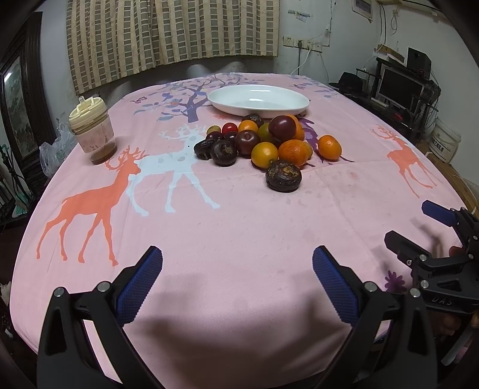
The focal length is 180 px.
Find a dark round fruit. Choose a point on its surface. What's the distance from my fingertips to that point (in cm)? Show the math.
Where the fingertips would meet: at (236, 245), depth ≈ 13.1 cm
Dark round fruit: at (283, 176), depth ≈ 21.0 cm
Forward = object depth - fingertip depth = 21.0 - 13.1 = 7.9 cm
Right of the fingertips ≈ 5.5 cm
Down from the fingertips ≈ -5.9 cm
Distance = sqrt(forward^2 + right^2 + down^2) = sqrt(7.9^2 + 5.5^2 + (-5.9)^2) = 11.3 cm
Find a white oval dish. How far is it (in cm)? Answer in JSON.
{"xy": [270, 101], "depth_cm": 45.4}
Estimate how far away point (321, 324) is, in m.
0.112
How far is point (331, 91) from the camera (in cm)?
55.0
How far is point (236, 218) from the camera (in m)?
0.195
